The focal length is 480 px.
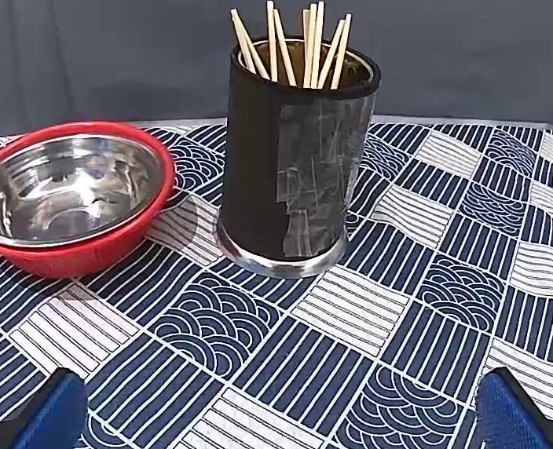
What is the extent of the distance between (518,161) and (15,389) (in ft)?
2.03

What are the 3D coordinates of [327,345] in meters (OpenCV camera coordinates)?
(0.037, 0.087, 0.340)

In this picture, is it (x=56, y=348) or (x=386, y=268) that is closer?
(x=56, y=348)

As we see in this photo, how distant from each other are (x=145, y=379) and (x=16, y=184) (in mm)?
214

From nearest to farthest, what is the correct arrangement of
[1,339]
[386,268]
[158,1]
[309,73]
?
[1,339] → [309,73] → [386,268] → [158,1]

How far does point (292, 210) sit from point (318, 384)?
125mm

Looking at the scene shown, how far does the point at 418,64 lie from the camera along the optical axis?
0.56 m

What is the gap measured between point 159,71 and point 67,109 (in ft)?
0.38

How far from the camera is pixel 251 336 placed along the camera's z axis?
340mm

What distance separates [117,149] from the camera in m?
0.42

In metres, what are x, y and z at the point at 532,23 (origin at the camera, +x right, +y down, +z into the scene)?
(0.345, -0.274, 0.546)

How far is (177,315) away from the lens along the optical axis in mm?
348

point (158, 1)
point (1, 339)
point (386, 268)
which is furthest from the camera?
point (158, 1)

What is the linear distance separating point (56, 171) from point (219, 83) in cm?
21.5

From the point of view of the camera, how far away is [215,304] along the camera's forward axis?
0.36 m

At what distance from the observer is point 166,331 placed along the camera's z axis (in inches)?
13.26

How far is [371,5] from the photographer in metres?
0.50

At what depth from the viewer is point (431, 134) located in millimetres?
601

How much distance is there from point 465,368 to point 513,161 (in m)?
0.36

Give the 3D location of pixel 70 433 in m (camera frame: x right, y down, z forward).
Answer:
(-0.049, 0.049, 0.100)

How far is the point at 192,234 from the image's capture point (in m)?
0.42

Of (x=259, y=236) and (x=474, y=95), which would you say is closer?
(x=259, y=236)
